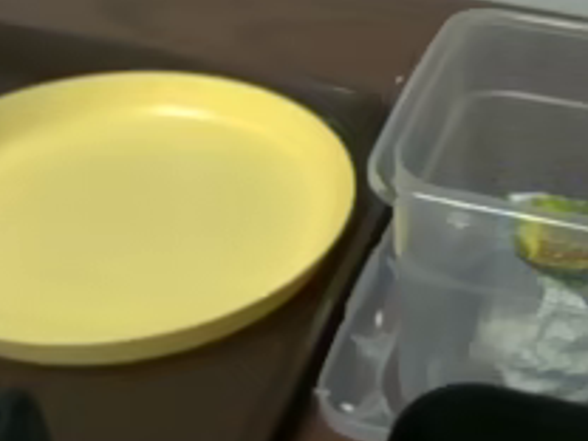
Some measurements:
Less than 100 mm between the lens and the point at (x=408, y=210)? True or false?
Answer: False
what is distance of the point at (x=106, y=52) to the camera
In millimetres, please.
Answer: 518 mm
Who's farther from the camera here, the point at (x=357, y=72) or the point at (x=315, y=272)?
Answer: The point at (x=357, y=72)
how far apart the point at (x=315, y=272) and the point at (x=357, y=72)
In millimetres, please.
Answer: 181 mm
